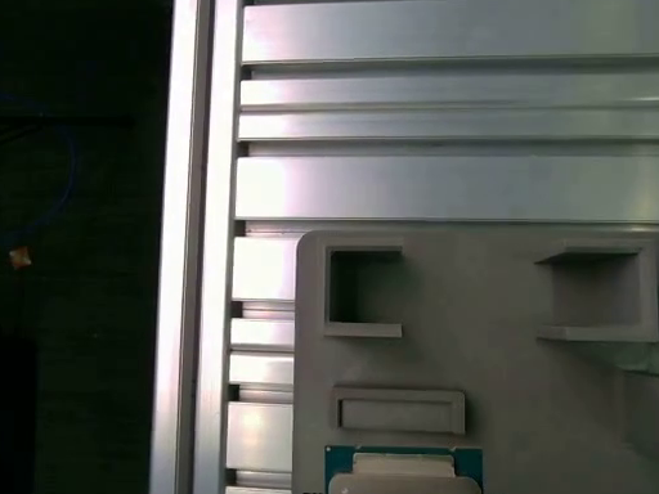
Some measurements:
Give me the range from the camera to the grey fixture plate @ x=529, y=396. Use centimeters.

22.1cm

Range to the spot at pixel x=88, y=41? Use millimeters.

1206mm

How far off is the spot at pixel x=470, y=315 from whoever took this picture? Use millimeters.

228mm

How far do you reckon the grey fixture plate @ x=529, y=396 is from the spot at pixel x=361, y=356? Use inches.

3.0in

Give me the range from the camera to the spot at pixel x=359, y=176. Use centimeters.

24.8cm

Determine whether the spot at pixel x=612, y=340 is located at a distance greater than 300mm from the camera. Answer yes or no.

no

